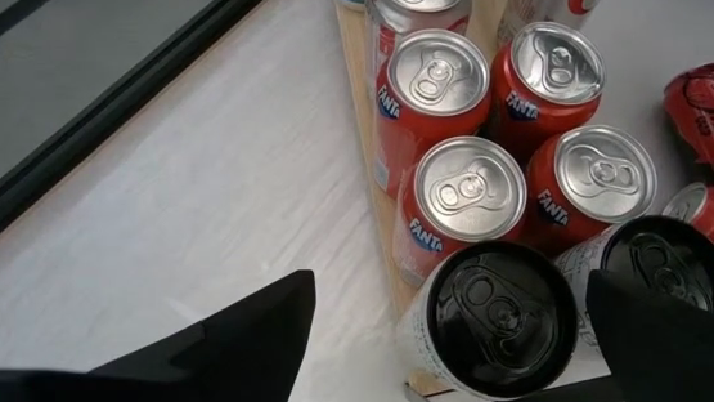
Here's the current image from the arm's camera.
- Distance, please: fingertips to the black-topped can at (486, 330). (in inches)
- 1.8 in.
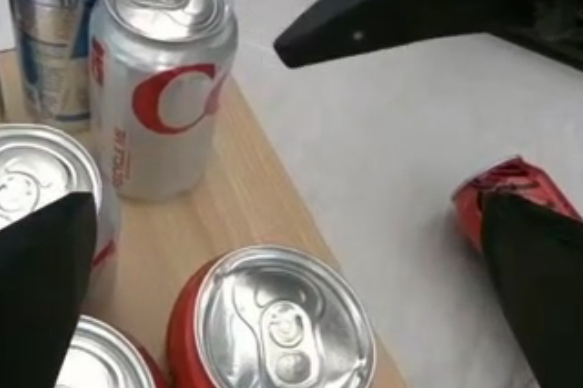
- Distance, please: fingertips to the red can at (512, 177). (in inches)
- 11.7 in.
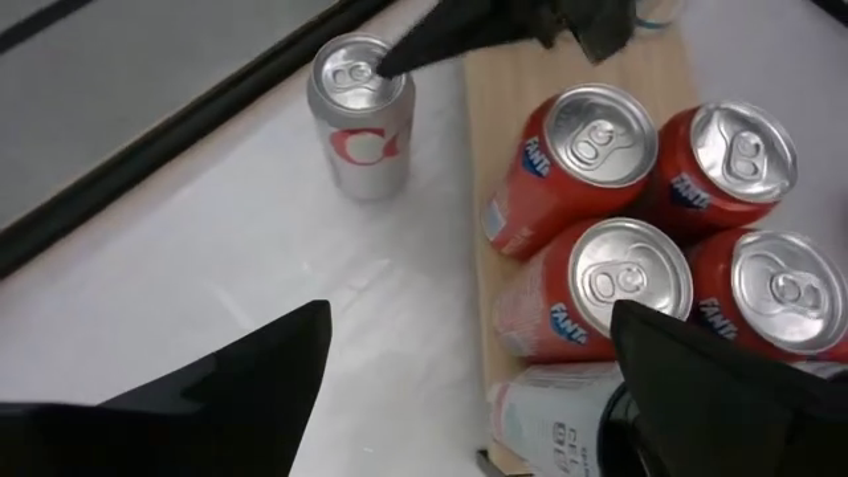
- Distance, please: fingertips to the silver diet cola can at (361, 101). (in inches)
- 6.7 in.
